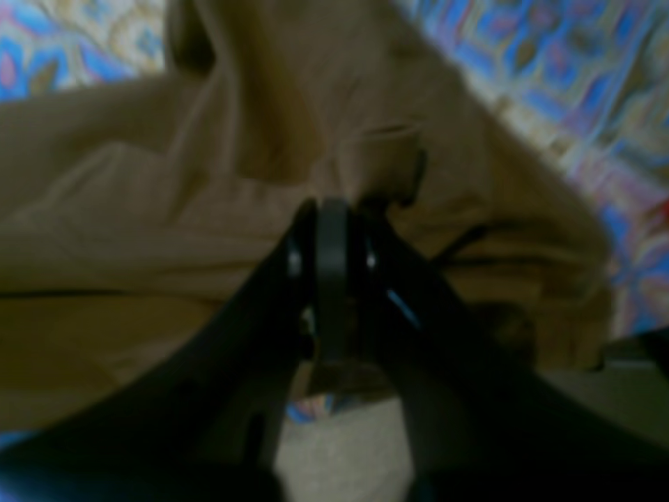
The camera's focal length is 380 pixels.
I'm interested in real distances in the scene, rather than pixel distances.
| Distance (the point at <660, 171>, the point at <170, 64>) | 9.1 inches |
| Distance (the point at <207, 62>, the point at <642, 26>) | 8.4 inches |
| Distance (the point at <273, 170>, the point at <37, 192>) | 3.6 inches |
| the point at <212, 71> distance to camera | 6.1 inches |
